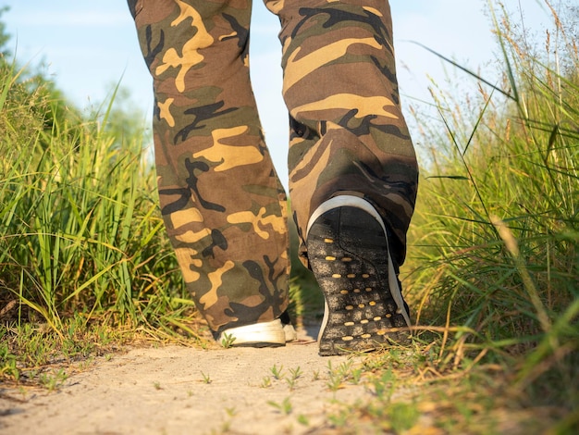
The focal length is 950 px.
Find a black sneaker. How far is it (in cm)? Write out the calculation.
Pixel: (354, 277)
Edge pixels: (339, 197), (369, 349)
Span in pixels = sqrt((369 - 339)^2 + (349 - 197)^2) = 155 px
Real span ≈ 20.0 cm
Distance = focal length * real span / span in pixels = 950 * 20.0 / 155 = 122.6 cm
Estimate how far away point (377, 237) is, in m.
1.218
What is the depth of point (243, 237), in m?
1.497
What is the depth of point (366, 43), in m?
1.304
